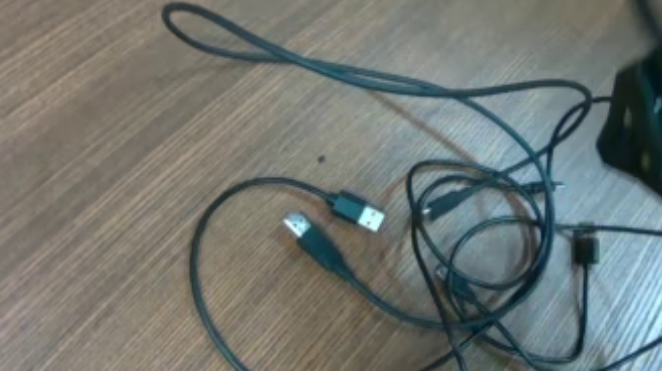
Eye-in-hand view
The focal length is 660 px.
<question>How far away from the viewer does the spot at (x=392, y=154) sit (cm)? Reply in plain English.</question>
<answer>From where the picture was taken, the spot at (x=392, y=154) is about 41.2 cm away.</answer>
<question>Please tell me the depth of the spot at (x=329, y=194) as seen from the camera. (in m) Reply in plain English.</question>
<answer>The spot at (x=329, y=194) lies at roughly 0.387 m from the camera.</answer>
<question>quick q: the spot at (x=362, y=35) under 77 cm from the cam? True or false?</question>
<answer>True</answer>
